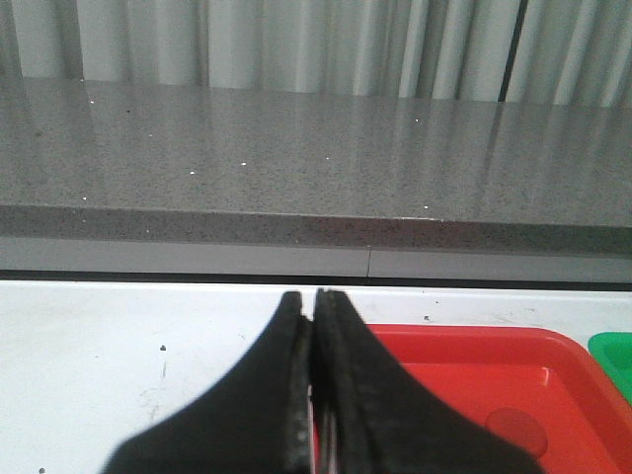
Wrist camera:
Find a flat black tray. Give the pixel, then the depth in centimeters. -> There isn't a flat black tray in this view.
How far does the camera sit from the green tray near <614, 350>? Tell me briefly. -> 48.3 cm.
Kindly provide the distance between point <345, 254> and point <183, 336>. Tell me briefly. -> It's about 20.3 cm.
